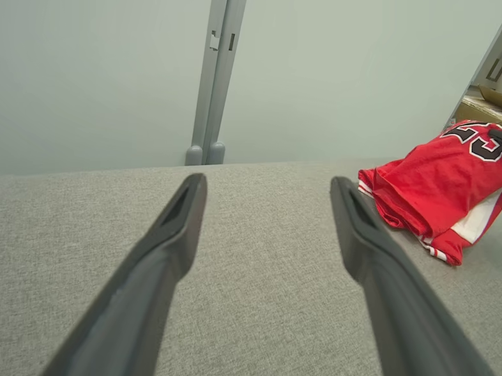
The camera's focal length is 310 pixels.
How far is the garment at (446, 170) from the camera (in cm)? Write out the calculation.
True size ≈ 18.0 cm
Edges: (401, 228), (485, 123)
Size in the image = √((485 − 401)² + (228 − 123)²) = 134 px
Depth = focal length × true size ÷ size in the image = 310 × 18.0 ÷ 134 = 41.6 cm
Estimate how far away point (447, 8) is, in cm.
79.1
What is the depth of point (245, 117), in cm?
74.5
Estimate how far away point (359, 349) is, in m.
0.24
